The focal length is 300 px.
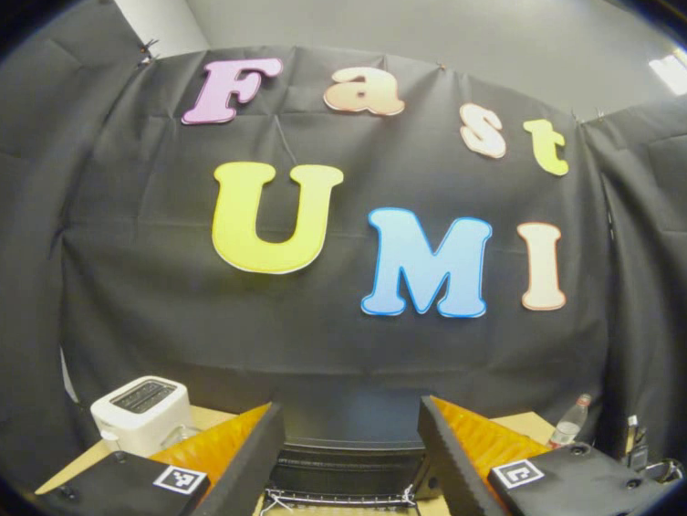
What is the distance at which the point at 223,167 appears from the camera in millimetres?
719

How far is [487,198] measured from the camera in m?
0.798

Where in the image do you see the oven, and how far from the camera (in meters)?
(346, 465), 0.426 meters

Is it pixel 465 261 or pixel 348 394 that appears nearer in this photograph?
pixel 348 394

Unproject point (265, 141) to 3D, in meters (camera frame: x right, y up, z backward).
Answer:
(-0.219, 0.377, -0.744)

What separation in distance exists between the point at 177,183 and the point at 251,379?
0.641 m

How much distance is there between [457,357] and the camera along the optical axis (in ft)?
2.403

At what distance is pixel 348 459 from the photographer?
42.4 centimetres

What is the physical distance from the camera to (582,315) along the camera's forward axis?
773 mm

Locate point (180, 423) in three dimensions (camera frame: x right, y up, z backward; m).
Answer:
(-0.339, -0.379, -0.438)

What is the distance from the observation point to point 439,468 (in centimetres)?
8.5

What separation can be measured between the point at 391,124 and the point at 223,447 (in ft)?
2.964

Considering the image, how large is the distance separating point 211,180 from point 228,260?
0.851 ft

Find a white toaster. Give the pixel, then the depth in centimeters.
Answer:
[140,413], 35.7 centimeters

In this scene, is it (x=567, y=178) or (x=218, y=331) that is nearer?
(x=218, y=331)

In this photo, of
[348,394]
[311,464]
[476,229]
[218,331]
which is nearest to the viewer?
[311,464]

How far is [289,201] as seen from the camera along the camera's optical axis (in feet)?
2.434

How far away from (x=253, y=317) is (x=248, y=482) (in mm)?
653

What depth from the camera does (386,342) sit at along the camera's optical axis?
724 mm
